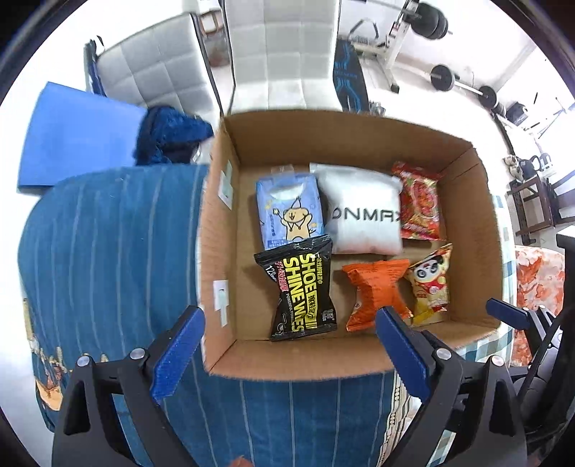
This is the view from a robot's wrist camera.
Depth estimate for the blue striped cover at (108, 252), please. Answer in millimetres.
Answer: It's roughly 264 mm from the lens.
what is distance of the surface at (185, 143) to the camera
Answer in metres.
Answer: I'd estimate 0.607 m.
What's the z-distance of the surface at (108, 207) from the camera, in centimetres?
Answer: Somewhere near 27.4 cm.
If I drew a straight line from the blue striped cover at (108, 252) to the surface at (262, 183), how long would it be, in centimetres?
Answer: It comes to 27.1 cm.
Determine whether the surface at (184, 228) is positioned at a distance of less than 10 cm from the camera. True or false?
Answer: false
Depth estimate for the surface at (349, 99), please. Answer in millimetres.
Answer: It's about 1030 mm away.
